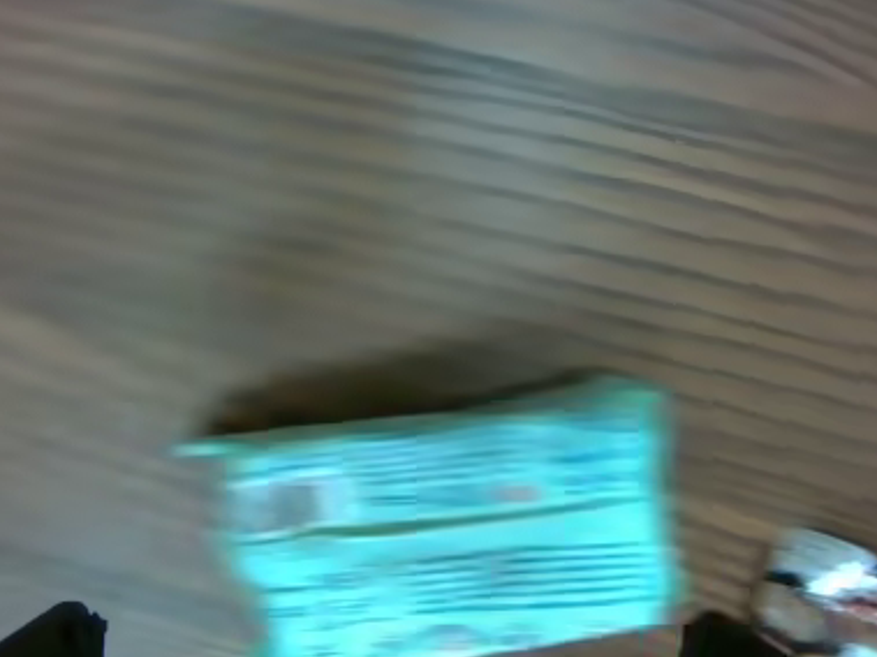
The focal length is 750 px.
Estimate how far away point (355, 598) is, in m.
0.198
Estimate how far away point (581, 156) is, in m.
0.193
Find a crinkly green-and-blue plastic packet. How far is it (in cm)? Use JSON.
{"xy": [440, 537], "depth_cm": 19.3}
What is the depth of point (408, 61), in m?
0.185
